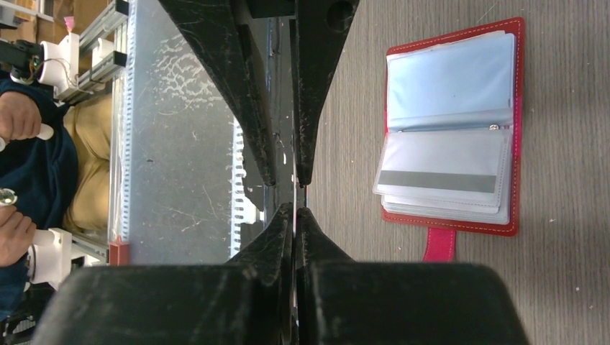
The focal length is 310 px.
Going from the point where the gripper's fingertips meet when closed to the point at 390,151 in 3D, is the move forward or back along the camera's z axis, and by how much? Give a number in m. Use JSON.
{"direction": "forward", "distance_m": 0.115}

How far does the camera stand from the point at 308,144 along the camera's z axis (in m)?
0.125

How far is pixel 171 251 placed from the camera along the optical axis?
0.523 meters

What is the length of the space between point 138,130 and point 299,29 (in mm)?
624

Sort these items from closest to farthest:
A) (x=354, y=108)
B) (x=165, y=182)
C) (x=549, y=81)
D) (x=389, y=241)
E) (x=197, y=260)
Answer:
1. (x=549, y=81)
2. (x=389, y=241)
3. (x=354, y=108)
4. (x=197, y=260)
5. (x=165, y=182)

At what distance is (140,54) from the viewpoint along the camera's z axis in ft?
2.059

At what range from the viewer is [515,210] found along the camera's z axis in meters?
0.220

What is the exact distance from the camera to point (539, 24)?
21.6 centimetres

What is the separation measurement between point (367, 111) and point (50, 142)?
0.923m

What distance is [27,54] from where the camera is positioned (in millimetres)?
794

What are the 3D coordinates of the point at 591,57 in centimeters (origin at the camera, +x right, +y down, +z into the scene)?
(18.7, -7.7, 19.9)

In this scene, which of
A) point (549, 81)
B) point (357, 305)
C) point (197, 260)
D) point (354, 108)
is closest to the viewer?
point (357, 305)

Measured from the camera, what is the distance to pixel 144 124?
0.603 metres

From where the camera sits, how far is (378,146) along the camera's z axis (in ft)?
0.960

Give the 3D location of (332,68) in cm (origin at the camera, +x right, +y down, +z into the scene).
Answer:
(1.0, -3.6, 10.3)

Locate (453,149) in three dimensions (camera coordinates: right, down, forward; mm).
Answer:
(116, -21, 235)

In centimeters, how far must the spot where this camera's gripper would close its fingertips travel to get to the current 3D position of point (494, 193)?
14.7

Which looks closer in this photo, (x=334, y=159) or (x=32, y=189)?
(x=334, y=159)

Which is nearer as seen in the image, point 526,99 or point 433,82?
point 526,99

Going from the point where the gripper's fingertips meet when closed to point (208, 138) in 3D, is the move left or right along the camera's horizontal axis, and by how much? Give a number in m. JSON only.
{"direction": "left", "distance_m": 0.135}

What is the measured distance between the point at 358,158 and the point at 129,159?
1.750 ft

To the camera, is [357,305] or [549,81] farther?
[549,81]

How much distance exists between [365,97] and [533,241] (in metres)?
0.181

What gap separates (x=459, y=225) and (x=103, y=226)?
0.897 metres

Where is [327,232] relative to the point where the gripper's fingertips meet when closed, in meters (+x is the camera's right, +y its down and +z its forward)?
(0.031, 0.041, 0.176)

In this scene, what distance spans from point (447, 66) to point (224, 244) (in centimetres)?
34.1

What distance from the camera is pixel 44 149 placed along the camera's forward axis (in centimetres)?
83.9
